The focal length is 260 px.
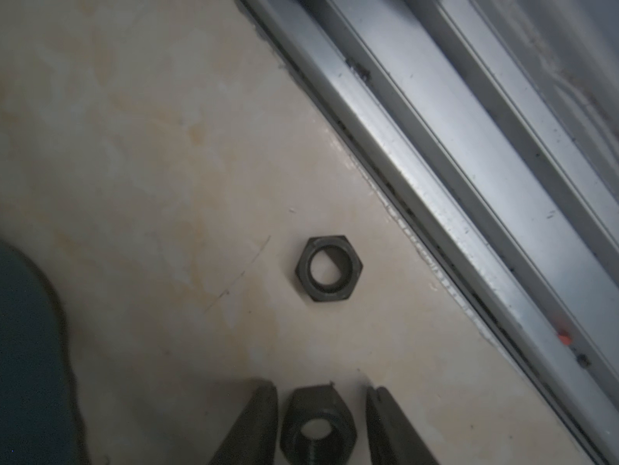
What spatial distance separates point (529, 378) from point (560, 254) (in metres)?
0.046

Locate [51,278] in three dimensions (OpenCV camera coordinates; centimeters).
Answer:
(-8.9, 1.5, 9.0)

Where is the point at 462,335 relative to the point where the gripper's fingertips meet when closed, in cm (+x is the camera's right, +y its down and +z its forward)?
(5.5, -1.9, 0.2)

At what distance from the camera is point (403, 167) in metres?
0.094

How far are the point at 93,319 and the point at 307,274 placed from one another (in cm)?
7.6

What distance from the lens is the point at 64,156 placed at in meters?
0.092

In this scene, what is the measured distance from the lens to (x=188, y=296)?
0.299 feet

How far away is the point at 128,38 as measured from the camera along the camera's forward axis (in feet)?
0.306

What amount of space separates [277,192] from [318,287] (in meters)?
0.034

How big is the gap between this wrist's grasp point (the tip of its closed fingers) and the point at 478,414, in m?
0.062

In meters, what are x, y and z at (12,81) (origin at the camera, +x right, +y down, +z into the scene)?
(-0.099, -0.047, 0.092)

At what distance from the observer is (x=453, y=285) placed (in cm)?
9.5

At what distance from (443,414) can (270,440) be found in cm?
6.4

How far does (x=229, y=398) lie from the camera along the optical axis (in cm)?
9.0

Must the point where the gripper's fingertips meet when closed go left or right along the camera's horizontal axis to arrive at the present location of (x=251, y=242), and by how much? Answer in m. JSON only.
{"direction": "left", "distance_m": 0.022}

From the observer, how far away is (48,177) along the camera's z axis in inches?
3.59

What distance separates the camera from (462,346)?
0.310 feet

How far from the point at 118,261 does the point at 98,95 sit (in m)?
0.053

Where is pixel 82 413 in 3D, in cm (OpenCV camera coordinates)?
(-7.9, 5.9, 8.9)

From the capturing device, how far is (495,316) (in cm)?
9.5

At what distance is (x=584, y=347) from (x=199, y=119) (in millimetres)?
162
